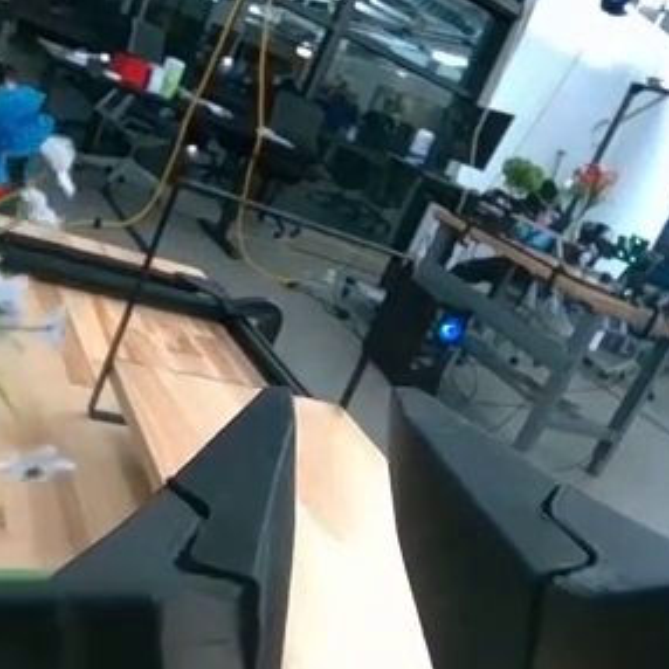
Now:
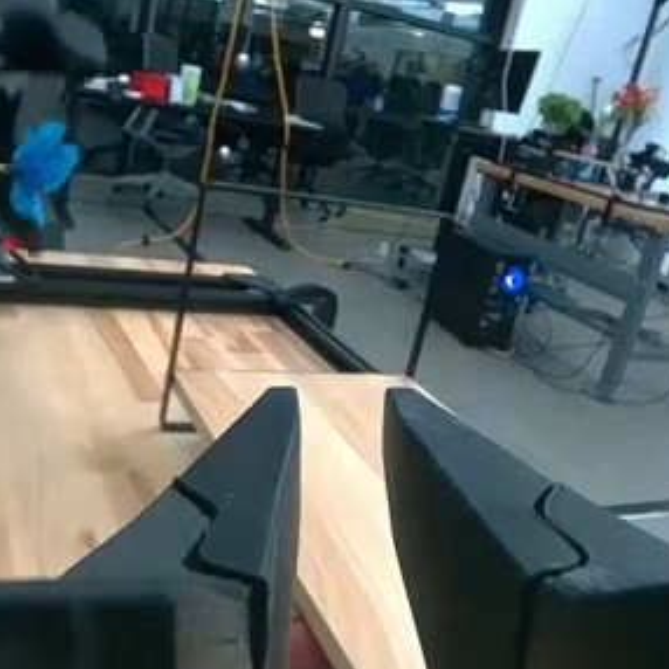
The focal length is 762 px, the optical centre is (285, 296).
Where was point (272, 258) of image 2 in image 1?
[220, 265]
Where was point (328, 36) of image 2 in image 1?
[314, 58]
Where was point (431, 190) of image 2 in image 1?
[387, 228]
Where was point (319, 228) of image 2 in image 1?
[271, 243]
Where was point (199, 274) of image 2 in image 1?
[153, 269]
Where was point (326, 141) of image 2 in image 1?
[294, 160]
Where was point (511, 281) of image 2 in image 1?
[447, 330]
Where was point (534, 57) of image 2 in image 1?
[508, 119]
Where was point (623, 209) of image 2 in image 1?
[565, 281]
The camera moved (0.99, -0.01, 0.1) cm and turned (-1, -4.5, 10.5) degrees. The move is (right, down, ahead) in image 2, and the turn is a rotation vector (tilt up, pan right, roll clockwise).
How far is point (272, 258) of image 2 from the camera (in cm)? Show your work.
Match in image 1: (220, 265)
Lens distortion: small
With the camera's turn undone = (220, 265) rotated by (1, 4.5, -10.5) degrees = (274, 259)
Parallax in x = 274 - 272 = 2 px, too small to triangulate
Depth: about 424.9 cm
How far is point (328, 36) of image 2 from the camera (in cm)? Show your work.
Match in image 1: (314, 58)
Lens distortion: small
With the camera's turn undone = (314, 58) rotated by (1, 4.5, -10.5) degrees = (329, 36)
Parallax in x = 329 - 328 = 1 px, too small to triangulate
Depth: about 515.2 cm
